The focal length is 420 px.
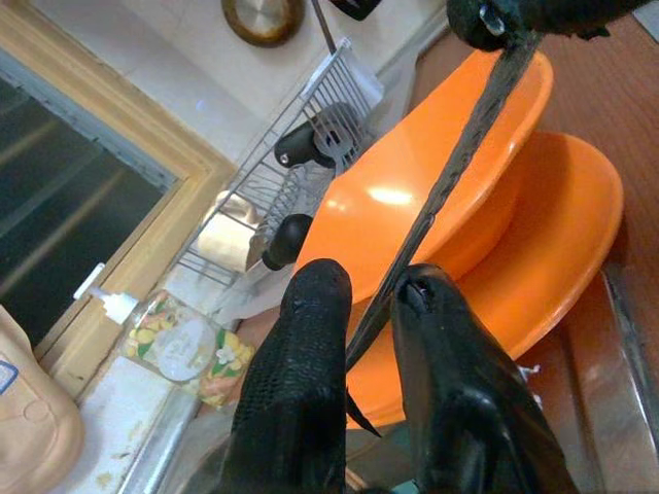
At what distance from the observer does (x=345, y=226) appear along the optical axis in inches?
12.80

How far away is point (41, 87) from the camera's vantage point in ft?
2.202

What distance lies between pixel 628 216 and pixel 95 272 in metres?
0.430

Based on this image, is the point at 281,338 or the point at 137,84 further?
the point at 137,84

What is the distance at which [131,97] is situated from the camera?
0.708 meters

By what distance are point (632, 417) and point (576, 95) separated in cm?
22.3

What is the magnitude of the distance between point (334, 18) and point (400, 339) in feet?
2.510

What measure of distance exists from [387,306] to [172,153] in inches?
28.75

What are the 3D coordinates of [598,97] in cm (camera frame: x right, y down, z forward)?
(16.6, -9.4, 25.8)

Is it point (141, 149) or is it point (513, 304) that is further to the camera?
point (141, 149)

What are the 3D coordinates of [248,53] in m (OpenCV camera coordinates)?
(-0.162, -0.373, 0.791)

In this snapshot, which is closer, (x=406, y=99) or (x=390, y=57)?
(x=406, y=99)

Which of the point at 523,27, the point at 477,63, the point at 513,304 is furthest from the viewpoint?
the point at 477,63

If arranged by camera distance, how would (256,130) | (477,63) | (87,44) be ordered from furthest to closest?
(256,130), (87,44), (477,63)

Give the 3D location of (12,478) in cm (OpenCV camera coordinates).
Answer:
(-29.6, 21.3, 38.4)

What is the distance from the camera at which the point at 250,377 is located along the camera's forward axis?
2.58 inches

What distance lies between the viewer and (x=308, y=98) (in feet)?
1.864

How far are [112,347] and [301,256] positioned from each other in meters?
0.338

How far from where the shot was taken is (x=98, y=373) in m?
0.485

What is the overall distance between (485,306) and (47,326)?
553mm

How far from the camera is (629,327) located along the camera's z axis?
15.6cm

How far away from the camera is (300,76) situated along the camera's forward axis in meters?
0.807

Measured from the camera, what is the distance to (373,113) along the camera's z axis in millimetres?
629
